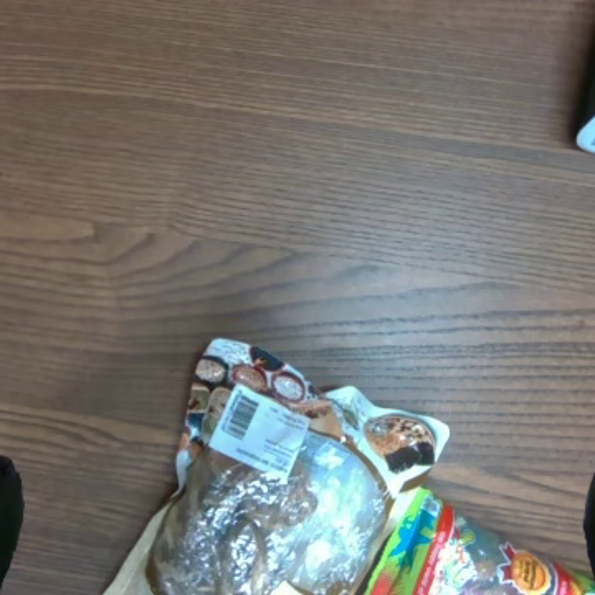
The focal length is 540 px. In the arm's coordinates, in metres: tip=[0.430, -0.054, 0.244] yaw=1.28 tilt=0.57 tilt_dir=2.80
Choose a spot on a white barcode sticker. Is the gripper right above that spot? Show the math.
White barcode sticker: pixel (258, 435)
Where the gripper would land: (283, 398)
Gap right in the image ≈ -0.014 m
Gap up in the image ≈ -0.020 m
Image right, in the arm's axes = (cos(yaw), sin(yaw)) = (cos(1.28), sin(1.28)) = (0.287, 0.958)
Image up, in the arm's axes = (-sin(yaw), cos(yaw)) = (-0.958, 0.287)
Move = gap right * image right + gap up * image up = -0.014 * (0.287, 0.958) + (-0.020) * (-0.958, 0.287) = (0.015, -0.019) m
New position = tip + move = (0.430, -0.054) + (0.015, -0.019) = (0.445, -0.073) m
Distance to move = sqrt(0.015^2 + (-0.019)^2) = 0.024 m
Lined up (within 0.02 m)? 0.024 >= 0.02, so no
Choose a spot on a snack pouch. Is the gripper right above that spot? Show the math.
Snack pouch: pixel (306, 461)
Where the gripper would land: (283, 398)
Gap right in the image ≈ 0.013 m
Gap up in the image ≈ -0.035 m
Image right, in the arm's axes = (cos(yaw), sin(yaw)) = (cos(1.28), sin(1.28)) = (0.287, 0.958)
Image up, in the arm's axes = (-sin(yaw), cos(yaw)) = (-0.958, 0.287)
Move = gap right * image right + gap up * image up = 0.013 * (0.287, 0.958) + (-0.035) * (-0.958, 0.287) = (0.037, 0.002) m
New position = tip + move = (0.430, -0.054) + (0.037, 0.002) = (0.467, -0.052) m
Distance to move = sqrt(0.037^2 + 0.002^2) = 0.037 m
Lined up (within 0.02 m)? 0.037 >= 0.02, so no
